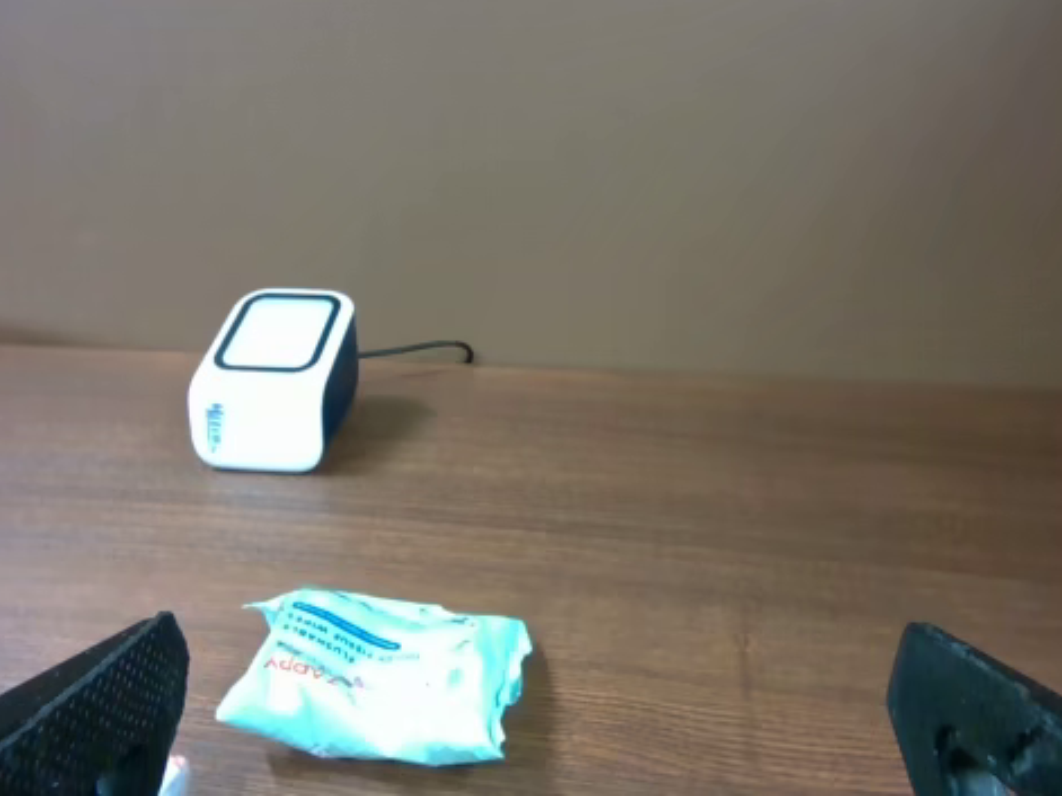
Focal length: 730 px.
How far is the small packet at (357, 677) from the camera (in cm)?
28.5
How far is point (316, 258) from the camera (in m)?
0.617
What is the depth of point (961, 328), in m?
0.587
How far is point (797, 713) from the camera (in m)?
0.309
